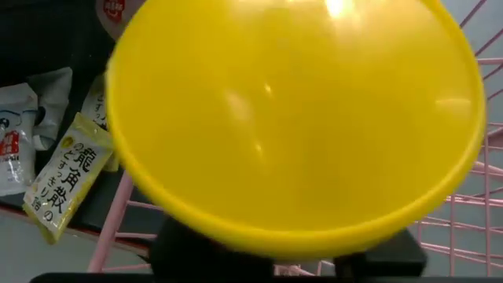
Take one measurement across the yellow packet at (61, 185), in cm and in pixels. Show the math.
Real size ≈ 18.7 cm
Edge pixels: (37, 224), (98, 127)
Apparent size = √((98 - 37)² + (224 - 127)²) = 115 px
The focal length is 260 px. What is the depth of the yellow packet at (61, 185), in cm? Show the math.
Distance = focal length · real size / apparent size = 260 · 18.7 / 115 = 42.3 cm
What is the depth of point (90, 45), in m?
0.45
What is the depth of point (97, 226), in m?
0.41
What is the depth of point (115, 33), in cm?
30.5
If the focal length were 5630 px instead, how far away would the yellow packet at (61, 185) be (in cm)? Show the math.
Distance = focal length · real size / apparent size = 5630 · 18.7 / 115 = 915.5 cm
